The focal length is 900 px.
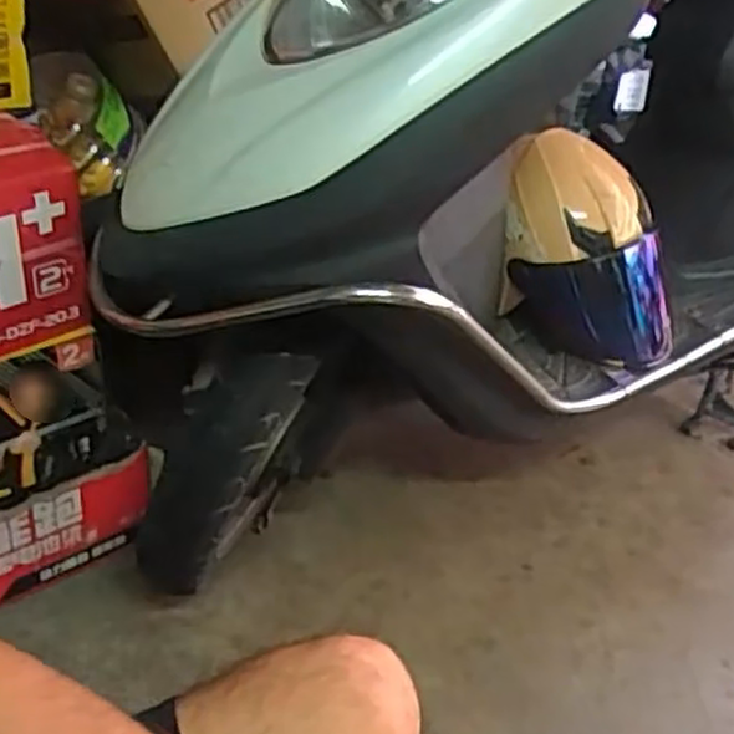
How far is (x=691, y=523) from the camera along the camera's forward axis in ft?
4.882

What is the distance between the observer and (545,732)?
1.158 meters

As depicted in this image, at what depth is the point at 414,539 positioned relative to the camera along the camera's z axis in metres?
1.410

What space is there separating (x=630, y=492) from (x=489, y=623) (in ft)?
1.302

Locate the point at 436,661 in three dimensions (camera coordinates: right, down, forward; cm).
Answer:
(9.2, 39.4, 122.4)

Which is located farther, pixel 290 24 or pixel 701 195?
pixel 701 195

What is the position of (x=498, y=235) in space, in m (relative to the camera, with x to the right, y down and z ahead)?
(0.181, -0.182, 1.257)

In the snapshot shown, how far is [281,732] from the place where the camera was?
532 millimetres

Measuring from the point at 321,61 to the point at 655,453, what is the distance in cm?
103.0

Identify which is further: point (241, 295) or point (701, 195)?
point (701, 195)

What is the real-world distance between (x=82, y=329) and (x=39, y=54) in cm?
56.8

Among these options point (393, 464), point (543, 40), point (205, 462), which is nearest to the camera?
point (543, 40)

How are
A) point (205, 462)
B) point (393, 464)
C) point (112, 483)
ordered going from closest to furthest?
point (205, 462), point (112, 483), point (393, 464)

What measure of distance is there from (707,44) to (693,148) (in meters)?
0.152

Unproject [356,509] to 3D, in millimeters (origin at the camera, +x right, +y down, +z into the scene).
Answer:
(-18, 227, 1450)

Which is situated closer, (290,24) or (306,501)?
(290,24)

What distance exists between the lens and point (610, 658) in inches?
49.29

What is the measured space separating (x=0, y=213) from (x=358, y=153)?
1.259 feet

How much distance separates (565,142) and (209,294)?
2.122 feet

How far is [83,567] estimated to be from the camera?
1.272m

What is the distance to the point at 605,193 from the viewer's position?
4.145 feet

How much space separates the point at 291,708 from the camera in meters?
0.537

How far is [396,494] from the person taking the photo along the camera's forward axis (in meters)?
1.488
